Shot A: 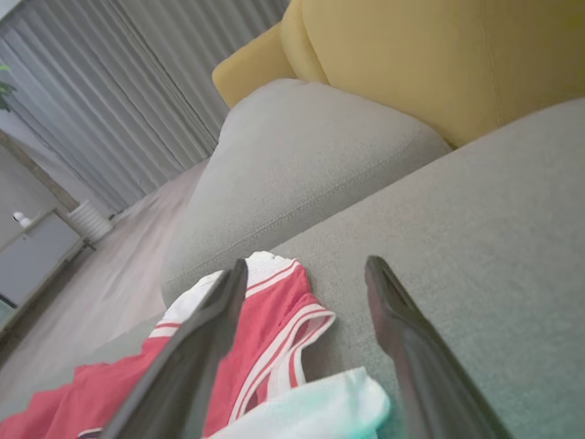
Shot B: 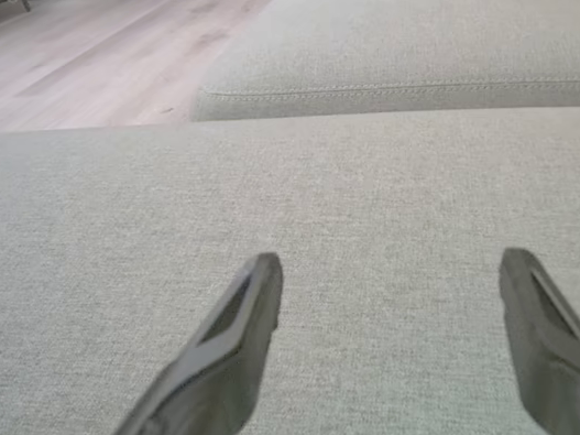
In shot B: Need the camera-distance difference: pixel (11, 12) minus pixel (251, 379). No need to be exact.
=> ~2842 mm.
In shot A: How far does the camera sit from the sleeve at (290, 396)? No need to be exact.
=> ~131 mm.
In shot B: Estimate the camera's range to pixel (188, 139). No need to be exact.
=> ~400 mm.
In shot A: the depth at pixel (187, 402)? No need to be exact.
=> ~60 mm.
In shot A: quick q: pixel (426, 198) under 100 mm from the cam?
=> Nope.
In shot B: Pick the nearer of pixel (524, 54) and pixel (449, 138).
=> Pixel (449, 138).
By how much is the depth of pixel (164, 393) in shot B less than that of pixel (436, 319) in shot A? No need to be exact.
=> 75 mm.
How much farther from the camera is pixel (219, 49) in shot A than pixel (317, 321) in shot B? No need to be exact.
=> 2947 mm.
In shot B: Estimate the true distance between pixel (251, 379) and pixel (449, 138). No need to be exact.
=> ~281 mm.
